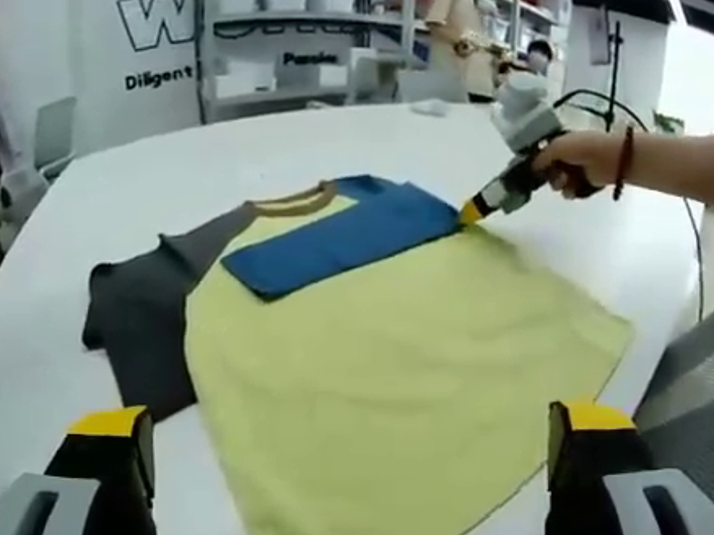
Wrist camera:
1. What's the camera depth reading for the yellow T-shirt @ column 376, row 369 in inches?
9.5
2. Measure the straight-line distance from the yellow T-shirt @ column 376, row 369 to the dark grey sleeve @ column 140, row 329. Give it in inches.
8.1
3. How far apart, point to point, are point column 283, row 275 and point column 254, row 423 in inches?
6.0
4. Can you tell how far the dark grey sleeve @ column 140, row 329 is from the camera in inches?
10.1
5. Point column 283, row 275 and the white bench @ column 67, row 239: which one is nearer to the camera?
point column 283, row 275
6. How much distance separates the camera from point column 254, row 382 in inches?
8.9
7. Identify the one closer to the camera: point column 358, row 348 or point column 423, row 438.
point column 423, row 438
